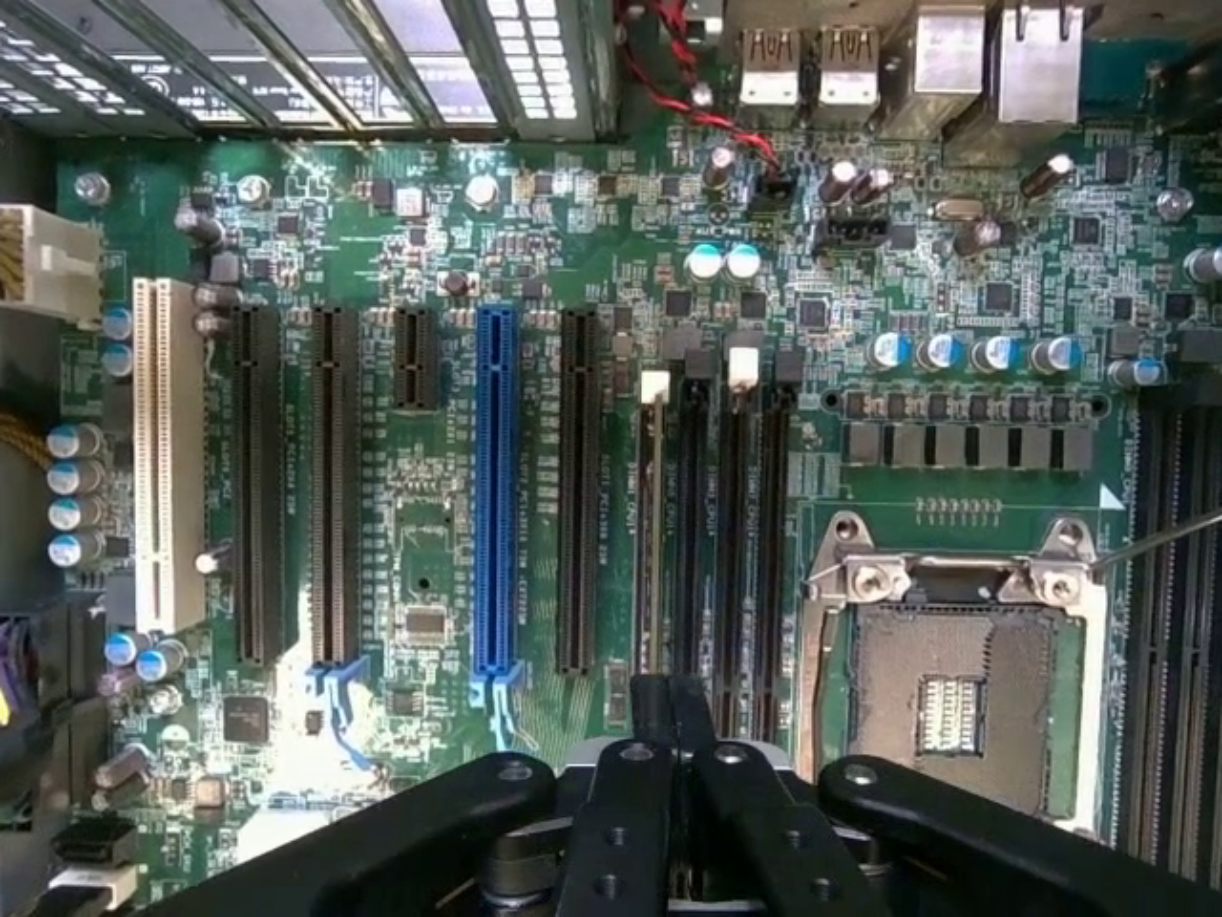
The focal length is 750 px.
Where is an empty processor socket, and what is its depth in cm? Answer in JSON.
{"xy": [951, 696], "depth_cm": 18.9}
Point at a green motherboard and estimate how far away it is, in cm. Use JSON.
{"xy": [440, 228], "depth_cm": 18.9}
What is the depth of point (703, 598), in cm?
19.0
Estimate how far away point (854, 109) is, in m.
0.172
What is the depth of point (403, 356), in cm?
18.4
